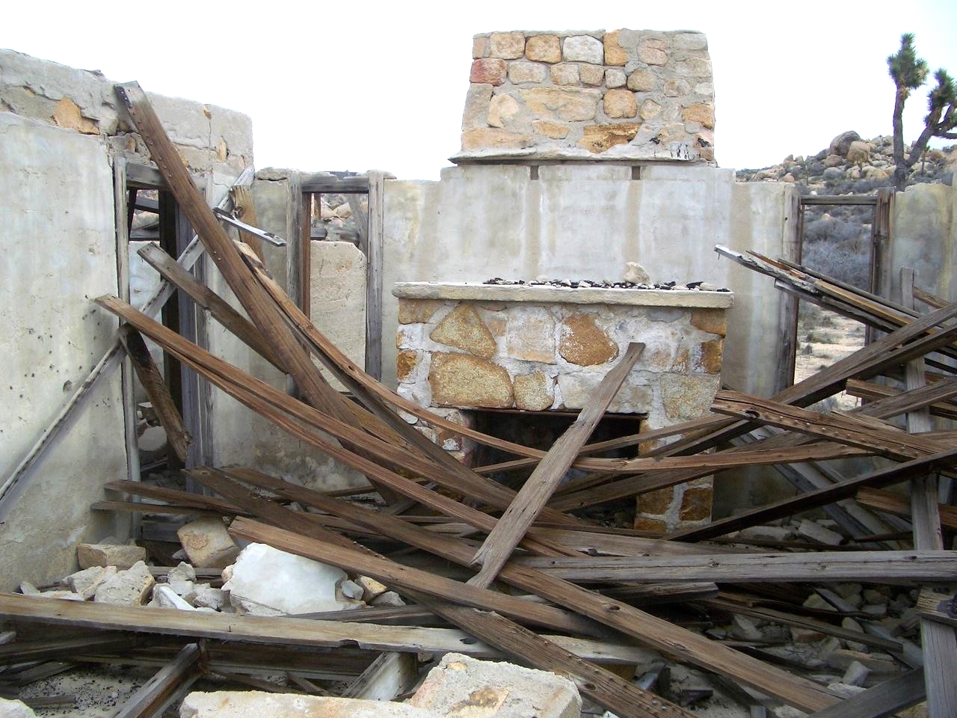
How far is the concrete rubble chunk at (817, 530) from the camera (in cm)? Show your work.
Endpoints: (798, 524), (842, 543)
True size ≈ 29.1 cm
Size in the image = √((842 − 798)² + (543 − 524)²) = 48 px
Focal length ≈ 820 px
Depth = focal length × true size / size in the image = 820 × 29.1 / 48 = 497.1 cm
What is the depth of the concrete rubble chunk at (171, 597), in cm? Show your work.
Endpoints: (151, 602), (195, 608)
True size ≈ 20.0 cm
Size in the image = √((195 − 151)² + (608 − 602)²) = 44 px
Depth = focal length × true size / size in the image = 820 × 20.0 / 44 = 372.7 cm
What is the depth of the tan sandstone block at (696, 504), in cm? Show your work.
Endpoints: (696, 487), (696, 522)
True size ≈ 20.3 cm
Size in the image = 522 − 487 = 35 px
Depth = focal length × true size / size in the image = 820 × 20.3 / 35 = 475.6 cm
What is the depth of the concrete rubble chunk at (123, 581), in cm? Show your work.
Endpoints: (93, 601), (151, 573)
True size ≈ 30.0 cm
Size in the image = √((151 − 93)² + (601 − 573)²) = 64 px
Depth = focal length × true size / size in the image = 820 × 30.0 / 64 = 384.4 cm
